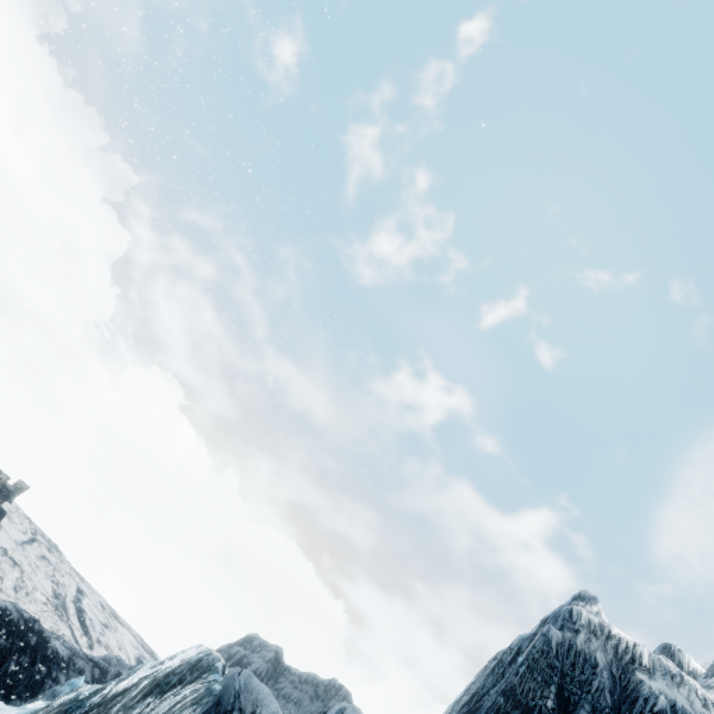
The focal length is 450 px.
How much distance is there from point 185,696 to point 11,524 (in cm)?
5488

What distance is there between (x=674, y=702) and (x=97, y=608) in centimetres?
5963

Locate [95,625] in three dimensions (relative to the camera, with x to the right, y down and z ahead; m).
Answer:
(-27.44, 28.84, 47.88)

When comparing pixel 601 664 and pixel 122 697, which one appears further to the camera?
pixel 601 664

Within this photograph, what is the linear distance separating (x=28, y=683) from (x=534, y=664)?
21490 mm

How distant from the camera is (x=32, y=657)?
65.4 feet

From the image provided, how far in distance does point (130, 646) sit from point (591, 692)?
59077 millimetres

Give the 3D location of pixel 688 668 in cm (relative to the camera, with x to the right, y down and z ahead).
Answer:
(2304, 2167, 2817)

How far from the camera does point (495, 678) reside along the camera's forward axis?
19035 millimetres

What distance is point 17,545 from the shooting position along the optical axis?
143ft

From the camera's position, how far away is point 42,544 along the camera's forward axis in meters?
51.8

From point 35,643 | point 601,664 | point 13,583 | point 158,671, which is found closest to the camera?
point 158,671

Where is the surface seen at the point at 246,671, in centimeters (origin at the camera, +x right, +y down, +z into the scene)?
(-145, 429, 591)

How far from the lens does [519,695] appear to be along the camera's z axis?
17.0 metres

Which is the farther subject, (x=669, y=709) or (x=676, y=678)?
(x=676, y=678)

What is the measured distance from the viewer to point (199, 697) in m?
5.26

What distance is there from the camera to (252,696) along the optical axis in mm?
5607

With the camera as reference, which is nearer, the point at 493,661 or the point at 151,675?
the point at 151,675

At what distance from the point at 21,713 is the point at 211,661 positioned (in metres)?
2.24

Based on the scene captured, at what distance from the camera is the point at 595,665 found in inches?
703

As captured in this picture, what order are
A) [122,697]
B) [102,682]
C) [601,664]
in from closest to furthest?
1. [122,697]
2. [601,664]
3. [102,682]

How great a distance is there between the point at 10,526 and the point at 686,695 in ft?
187

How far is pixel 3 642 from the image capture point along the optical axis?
18.9 meters
